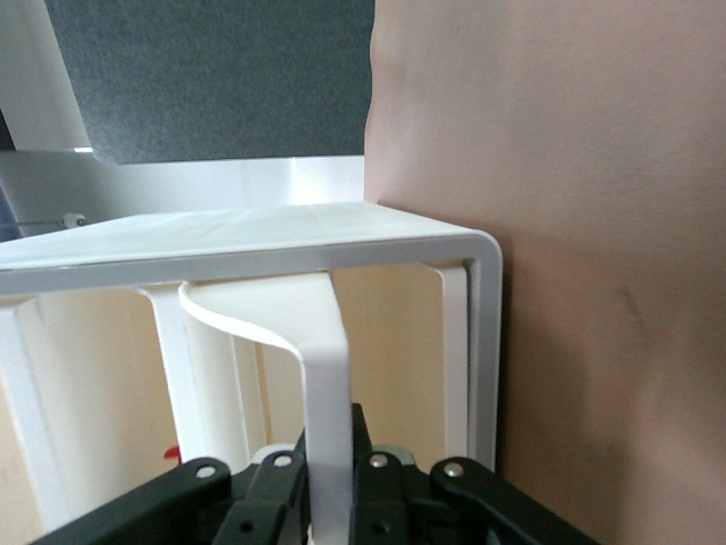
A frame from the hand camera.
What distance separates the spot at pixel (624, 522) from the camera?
~5.6 in

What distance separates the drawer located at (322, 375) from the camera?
~4.8 in

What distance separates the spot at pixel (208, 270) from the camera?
~7.3 in

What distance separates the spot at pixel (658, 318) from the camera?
~4.9 in

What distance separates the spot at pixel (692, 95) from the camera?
~4.3 in

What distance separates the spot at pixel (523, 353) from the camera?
~8.0 in

